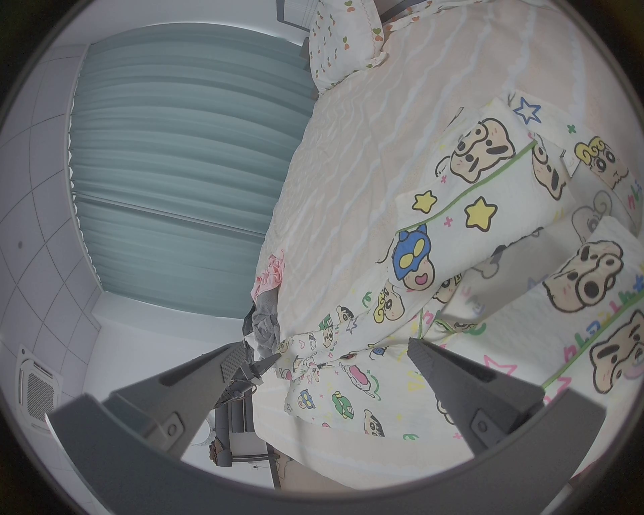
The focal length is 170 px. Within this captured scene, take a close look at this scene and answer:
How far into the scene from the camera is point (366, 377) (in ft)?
0.546

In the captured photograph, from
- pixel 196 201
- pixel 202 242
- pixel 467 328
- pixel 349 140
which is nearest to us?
pixel 467 328

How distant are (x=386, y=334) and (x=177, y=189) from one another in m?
1.853

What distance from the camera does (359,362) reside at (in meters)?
0.177

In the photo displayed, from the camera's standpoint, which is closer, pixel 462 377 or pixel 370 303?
pixel 462 377

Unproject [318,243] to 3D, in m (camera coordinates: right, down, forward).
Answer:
(-0.007, -0.034, 0.403)

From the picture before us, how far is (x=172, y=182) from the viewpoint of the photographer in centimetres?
116.6

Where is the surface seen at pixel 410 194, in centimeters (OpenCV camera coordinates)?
(8.2, -5.8, 14.5)

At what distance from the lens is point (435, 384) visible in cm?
6.0

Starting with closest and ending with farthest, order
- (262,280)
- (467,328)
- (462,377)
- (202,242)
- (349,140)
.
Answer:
(462,377), (467,328), (349,140), (262,280), (202,242)

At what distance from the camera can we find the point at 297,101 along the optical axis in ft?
3.436

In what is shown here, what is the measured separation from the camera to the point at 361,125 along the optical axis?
0.316m

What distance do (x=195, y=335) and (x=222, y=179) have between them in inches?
84.61

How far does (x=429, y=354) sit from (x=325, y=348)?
0.230 meters

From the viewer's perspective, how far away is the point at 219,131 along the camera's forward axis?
1045 millimetres

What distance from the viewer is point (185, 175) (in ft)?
3.844

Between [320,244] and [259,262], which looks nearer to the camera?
[320,244]

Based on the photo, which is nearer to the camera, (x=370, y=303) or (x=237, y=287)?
(x=370, y=303)

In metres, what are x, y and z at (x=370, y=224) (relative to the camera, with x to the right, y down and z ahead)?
(0.071, -0.048, 0.244)

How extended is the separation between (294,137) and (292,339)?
56.81 inches

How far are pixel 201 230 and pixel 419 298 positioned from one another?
190.7cm

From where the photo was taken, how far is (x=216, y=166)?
1.211 m

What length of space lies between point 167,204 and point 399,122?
1.912 m
